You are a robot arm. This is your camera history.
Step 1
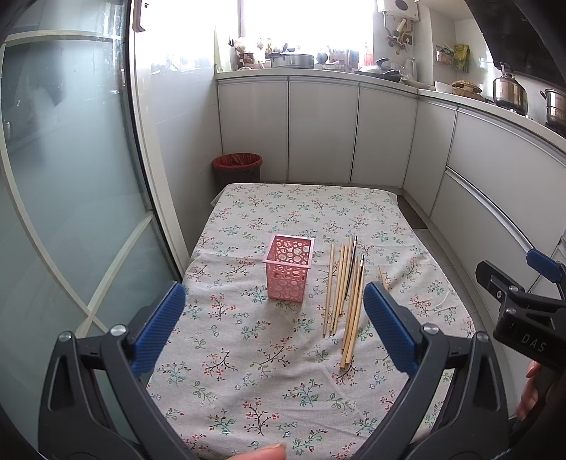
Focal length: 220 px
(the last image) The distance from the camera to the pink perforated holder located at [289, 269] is 34.2cm.
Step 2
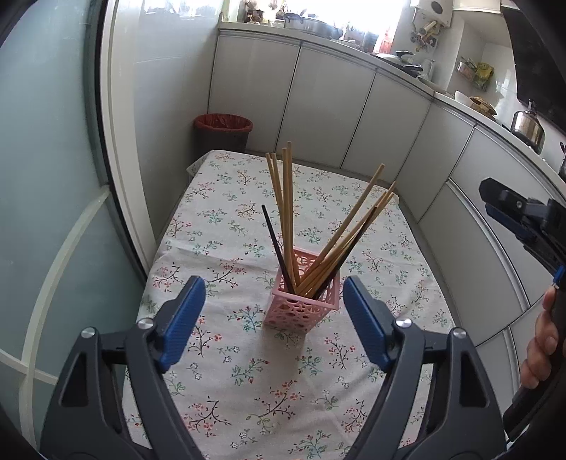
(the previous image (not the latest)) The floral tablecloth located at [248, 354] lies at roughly 29.9cm from the camera.
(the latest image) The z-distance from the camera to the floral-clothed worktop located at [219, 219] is 41.6cm.
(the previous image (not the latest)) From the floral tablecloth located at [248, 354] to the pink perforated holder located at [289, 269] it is 15.5cm.
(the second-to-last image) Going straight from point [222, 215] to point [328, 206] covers 32.1cm.
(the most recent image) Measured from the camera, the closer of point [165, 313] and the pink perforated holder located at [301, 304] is point [165, 313].
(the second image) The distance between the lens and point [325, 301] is 25.4cm.
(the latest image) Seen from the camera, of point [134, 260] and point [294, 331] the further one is point [134, 260].
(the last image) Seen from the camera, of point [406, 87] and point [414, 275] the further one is point [406, 87].
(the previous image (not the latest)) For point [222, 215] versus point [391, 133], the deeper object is point [391, 133].
